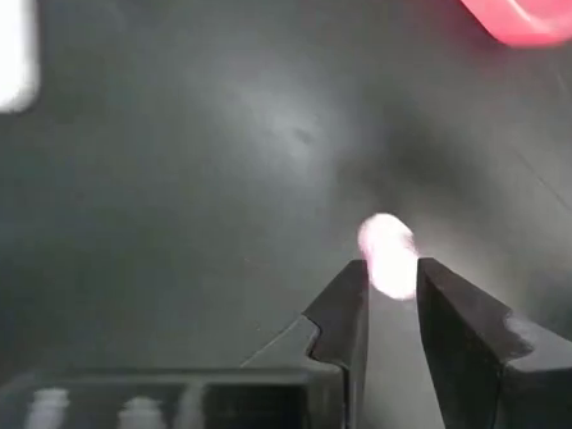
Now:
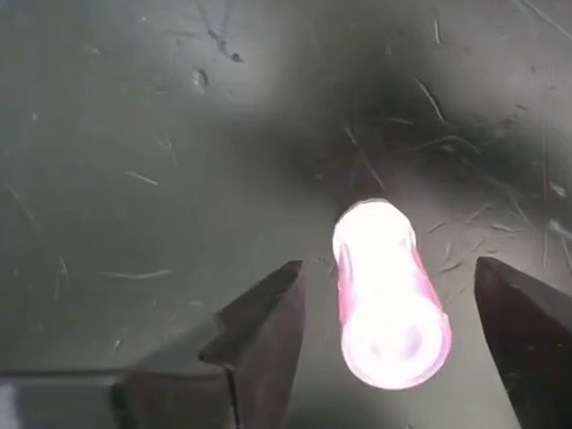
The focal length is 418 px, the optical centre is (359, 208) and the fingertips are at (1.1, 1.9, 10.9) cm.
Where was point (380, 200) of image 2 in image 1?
[388, 214]
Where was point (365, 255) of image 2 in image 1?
[380, 248]
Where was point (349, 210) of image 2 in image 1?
[369, 218]
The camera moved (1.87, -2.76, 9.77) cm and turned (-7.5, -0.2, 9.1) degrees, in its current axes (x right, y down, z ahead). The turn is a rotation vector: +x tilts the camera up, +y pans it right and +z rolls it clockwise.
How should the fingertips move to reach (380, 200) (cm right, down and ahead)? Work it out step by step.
Same point in image 1: (388, 214)
Lens distortion: small
With the camera's turn undone = (388, 214) rotated by (7.5, 0.2, -9.1) degrees = (386, 154)
Shift in y = 154 - 200 = -46 px
Pixels from centre = 154 - 208 = -54 px
Depth = (focal length * move down - pixels from centre * move ahead) / shift = (418 * (-2.76) - (-54) * 9.77) / (-46) = (-1153.68 - (-527.58)) / (-46) = -626.1 / (-46) = 13.6 cm
Right of the camera = (x - centre x) * depth / focal length = (380 - 359) * 13.6 / 418 = 0.7 cm
Down from the camera = (y - centre y) * depth / focal length = (200 - 208) * 13.6 / 418 = -0.3 cm
Offset = (right, down, depth) - fingertips = (0.7, -0.3, 13.6) - (1.1, 1.9, 10.9) = (-0.4, -2.2, 2.7) cm
Between the fingers? no
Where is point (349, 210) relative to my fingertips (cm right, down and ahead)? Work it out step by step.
Same point in image 1: (369, 218)
Lens distortion: small
With the camera's turn undone = (369, 218) rotated by (7.5, 0.2, -9.1) degrees = (368, 161)
Shift in y = 161 - 210 = -49 px
Pixels from centre = 161 - 208 = -47 px
Depth = (focal length * move down - pixels from centre * move ahead) / shift = (418 * (-2.76) - (-47) * 9.77) / (-49) = (-1153.68 - (-459.19)) / (-49) = -694.49 / (-49) = 14.2 cm
Right of the camera = (x - centre x) * depth / focal length = (349 - 359) * 14.2 / 418 = -0.3 cm
Down from the camera = (y - centre y) * depth / focal length = (210 - 208) * 14.2 / 418 = 0.1 cm
Offset = (right, down, depth) - fingertips = (-0.3, 0.1, 14.2) - (1.1, 1.9, 10.9) = (-1.4, -1.8, 3.3) cm
Between the fingers? no
